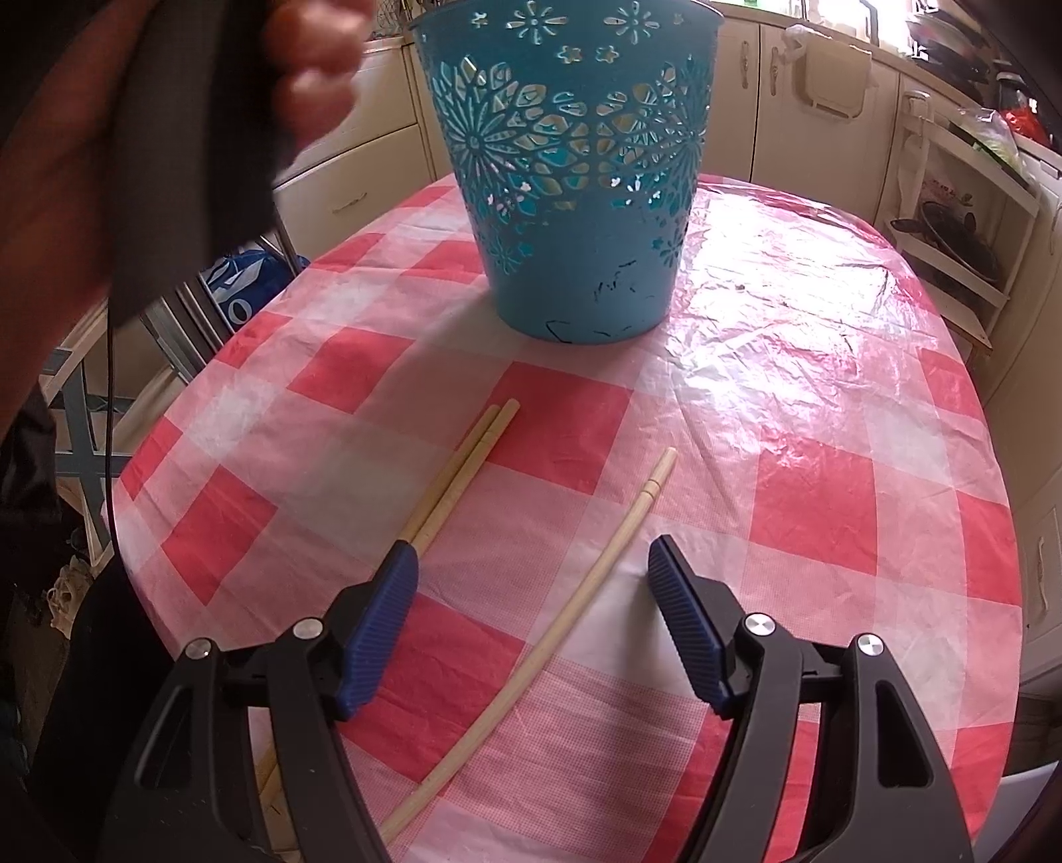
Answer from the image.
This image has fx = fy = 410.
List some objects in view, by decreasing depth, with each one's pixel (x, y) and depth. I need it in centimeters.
- white kitchen cabinet: [441, 165], 122.9 cm
- white kitchen cabinet: [328, 203], 96.9 cm
- blue plastic bag: [241, 284], 51.5 cm
- wooden chopstick: [439, 500], 14.3 cm

